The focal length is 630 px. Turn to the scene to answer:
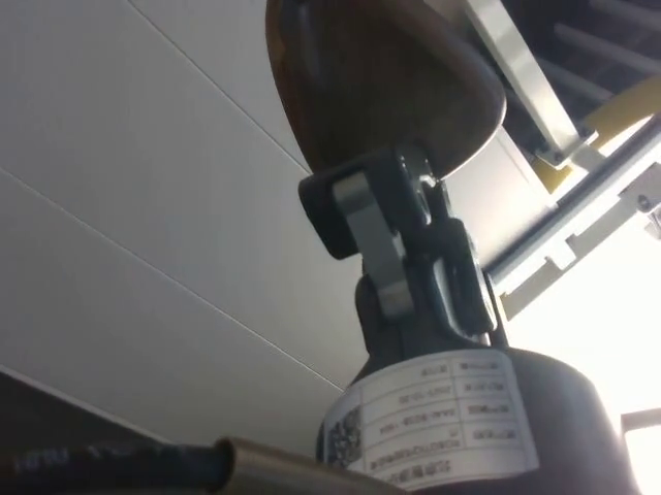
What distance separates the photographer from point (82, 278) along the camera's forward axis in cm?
132.8

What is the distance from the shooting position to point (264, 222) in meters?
1.366

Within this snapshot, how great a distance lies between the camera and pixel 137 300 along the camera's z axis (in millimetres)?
1392

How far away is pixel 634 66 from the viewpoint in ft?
7.256

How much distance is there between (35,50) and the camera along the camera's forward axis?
42.62 inches

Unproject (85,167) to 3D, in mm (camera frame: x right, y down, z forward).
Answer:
(-471, -174, 1206)

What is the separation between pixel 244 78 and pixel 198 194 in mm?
255

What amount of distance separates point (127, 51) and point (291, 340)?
2.553 feet

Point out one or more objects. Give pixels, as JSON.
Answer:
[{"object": "brown cup", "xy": [382, 76]}]

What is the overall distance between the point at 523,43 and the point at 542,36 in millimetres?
910

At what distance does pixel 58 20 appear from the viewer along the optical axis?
1.068 m

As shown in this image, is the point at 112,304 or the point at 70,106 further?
the point at 112,304

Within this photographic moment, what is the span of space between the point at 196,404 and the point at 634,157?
4.089ft

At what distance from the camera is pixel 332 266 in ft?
4.839

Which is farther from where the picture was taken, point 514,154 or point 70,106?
point 514,154

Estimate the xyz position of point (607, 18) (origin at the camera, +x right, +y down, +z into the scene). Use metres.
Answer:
(1.065, -0.933, 2.450)

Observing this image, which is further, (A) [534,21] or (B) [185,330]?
(A) [534,21]

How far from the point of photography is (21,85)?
110.5cm
